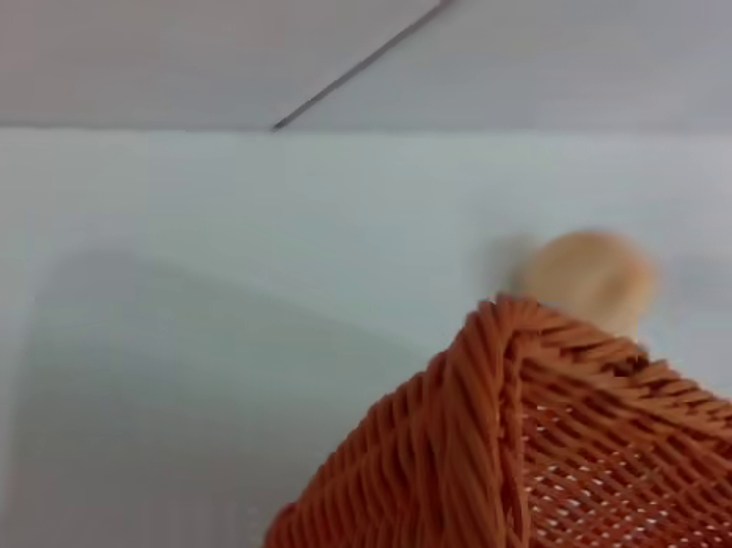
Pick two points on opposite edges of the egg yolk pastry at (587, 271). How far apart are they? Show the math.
Physical size ≈ 5.2 cm
Endpoints: (541, 250), (651, 300)
Size in pixels = √((651 − 541)² + (300 − 250)²) = 121 px
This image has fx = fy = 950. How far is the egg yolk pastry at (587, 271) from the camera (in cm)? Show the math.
Depth = focal length × physical size / size in pixels = 950 × 5.2 / 121 = 40.8 cm
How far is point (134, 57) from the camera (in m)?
0.307
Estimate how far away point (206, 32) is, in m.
0.306
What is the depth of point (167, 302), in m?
0.341
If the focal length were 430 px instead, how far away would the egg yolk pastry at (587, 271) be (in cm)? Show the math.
Depth = focal length × physical size / size in pixels = 430 × 5.2 / 121 = 18.5 cm
